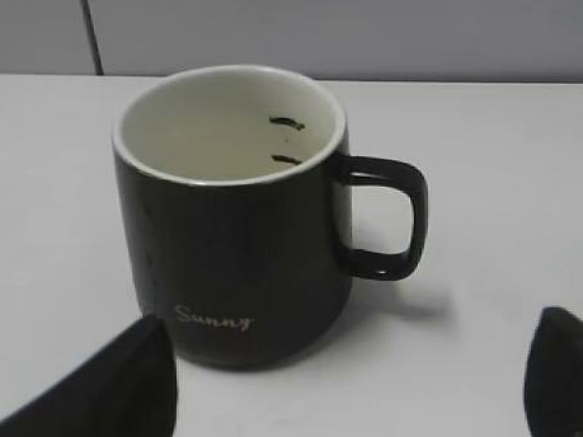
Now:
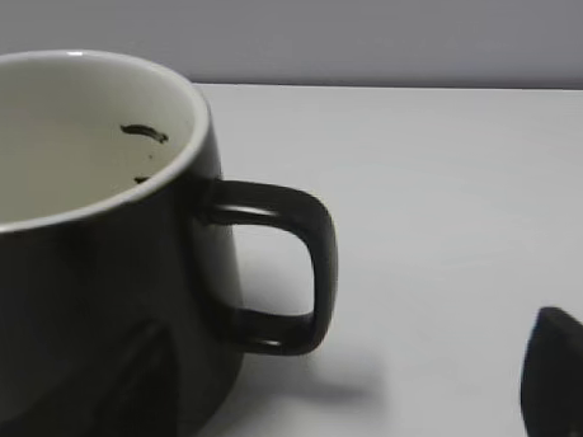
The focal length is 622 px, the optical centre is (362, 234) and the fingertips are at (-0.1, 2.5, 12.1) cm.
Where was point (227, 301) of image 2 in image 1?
[345, 243]
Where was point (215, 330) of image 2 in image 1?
[340, 260]
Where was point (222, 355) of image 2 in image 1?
[342, 278]
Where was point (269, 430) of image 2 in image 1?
[370, 338]
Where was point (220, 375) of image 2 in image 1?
[337, 295]
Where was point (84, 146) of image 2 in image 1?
[242, 132]
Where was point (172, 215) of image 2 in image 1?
[319, 182]
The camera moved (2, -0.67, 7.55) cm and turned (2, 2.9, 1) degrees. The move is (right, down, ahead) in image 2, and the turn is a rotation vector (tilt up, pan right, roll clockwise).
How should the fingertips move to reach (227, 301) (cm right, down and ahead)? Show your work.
In image 1: (345, 243)
Lens distortion: small
With the camera's turn undone = (345, 243) rotated by (-2, -2.9, -1) degrees = (314, 265)
Shift in x = 314 - 227 = 87 px
Pixels from centre = 314 - 362 = -48 px
Depth = (focal length × move right - pixels from centre × move ahead) / shift = (622 × 2 - (-48) × 7.55) / 87 = (1244 - (-362.4)) / 87 = 1606.4 / 87 = 18.5 cm
Right of the camera = (x - centre x) × depth / focal length = (227 - 362) × 18.5 / 622 = -4.0 cm
Down from the camera = (y - centre y) × depth / focal length = (301 - 234) × 18.5 / 622 = 2.0 cm
From the fingertips = (right, down, depth) - fingertips = (-4.0, 2.0, 18.5) - (-0.1, 2.5, 12.1) = (-3.9, -0.5, 6.4) cm
Is that point where the fingertips would close? no
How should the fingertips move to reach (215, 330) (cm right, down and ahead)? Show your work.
In image 1: (340, 260)
Lens distortion: small
With the camera's turn undone = (340, 260) rotated by (-2, -2.9, -1) degrees = (309, 283)
Shift in x = 309 - 215 = 94 px
Pixels from centre = 309 - 362 = -53 px
Depth = (focal length × move right - pixels from centre × move ahead) / shift = (622 × 2 - (-53) × 7.55) / 94 = (1244 - (-400.15)) / 94 = 1644.15 / 94 = 17.5 cm
Right of the camera = (x - centre x) × depth / focal length = (215 - 362) × 17.5 / 622 = -4.1 cm
Down from the camera = (y - centre y) × depth / focal length = (330 - 234) × 17.5 / 622 = 2.7 cm
From the fingertips = (right, down, depth) - fingertips = (-4.1, 2.7, 17.5) - (-0.1, 2.5, 12.1) = (-4.0, 0.2, 5.4) cm
Is that point where the fingertips would close? no
